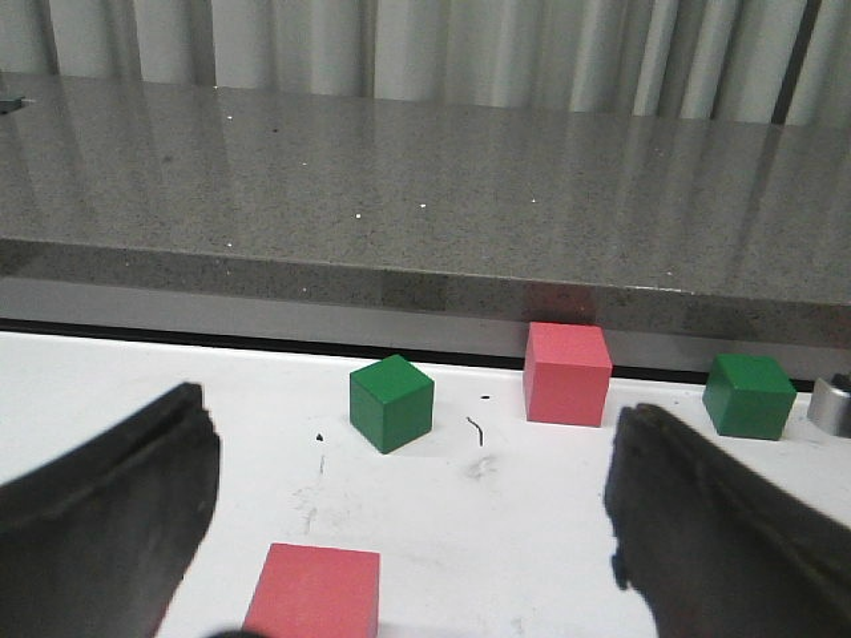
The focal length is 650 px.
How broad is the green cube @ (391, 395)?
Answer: 7.4 cm
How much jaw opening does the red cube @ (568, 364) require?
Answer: 6.8 cm
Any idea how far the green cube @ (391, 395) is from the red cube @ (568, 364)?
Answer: 14.0 cm
